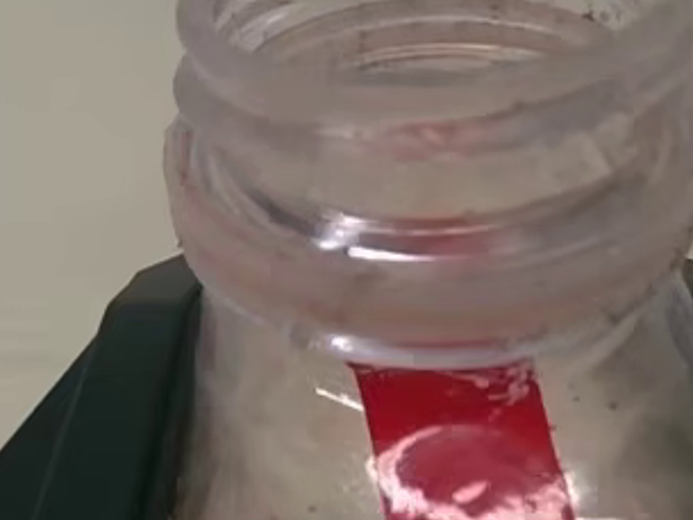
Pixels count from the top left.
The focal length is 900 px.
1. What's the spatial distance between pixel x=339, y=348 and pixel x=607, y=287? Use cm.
2.0 cm.
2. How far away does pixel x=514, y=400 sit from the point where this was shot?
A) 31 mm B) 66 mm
B)
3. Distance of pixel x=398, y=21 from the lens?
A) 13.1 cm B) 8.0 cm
B)
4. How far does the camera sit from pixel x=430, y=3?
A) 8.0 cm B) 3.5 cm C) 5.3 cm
A)
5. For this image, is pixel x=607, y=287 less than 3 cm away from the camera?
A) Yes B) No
B)
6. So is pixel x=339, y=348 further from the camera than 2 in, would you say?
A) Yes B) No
A)
